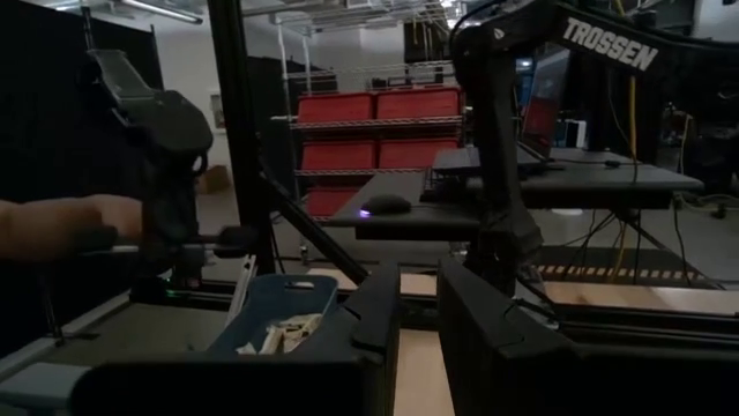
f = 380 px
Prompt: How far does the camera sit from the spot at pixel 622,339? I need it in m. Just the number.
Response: 0.49

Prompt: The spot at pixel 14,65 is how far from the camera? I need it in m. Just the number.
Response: 1.72

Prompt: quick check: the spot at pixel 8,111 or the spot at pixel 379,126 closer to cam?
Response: spot at pixel 8,111

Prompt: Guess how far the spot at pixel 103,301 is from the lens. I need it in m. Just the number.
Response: 2.30

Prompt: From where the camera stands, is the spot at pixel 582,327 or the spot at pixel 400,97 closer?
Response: spot at pixel 582,327

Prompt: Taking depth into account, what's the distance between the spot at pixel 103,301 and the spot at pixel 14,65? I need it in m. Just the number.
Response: 1.37

